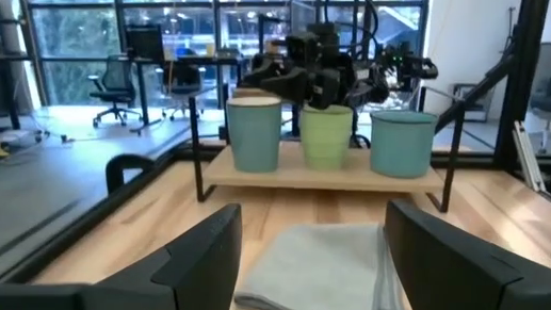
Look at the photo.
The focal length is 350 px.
What's the camera depth reading for pixel x=528, y=139? [cm] No need to be exact. -> 68 cm.
Who's closer to the camera, pixel x=314, y=48 or pixel x=71, y=152? -> Pixel x=314, y=48.
distance from camera to pixel x=506, y=96? [cm] No need to be exact. -> 70 cm.
What distance separates pixel x=506, y=96 from pixel x=314, y=48? [cm] No need to be exact. -> 43 cm.
Which sits in front relative to the camera, pixel x=2, y=20 or pixel x=35, y=259? -> Pixel x=35, y=259.
Could you estimate how far pixel x=539, y=0 is from the camera? [cm] No need to be exact. -> 64 cm.
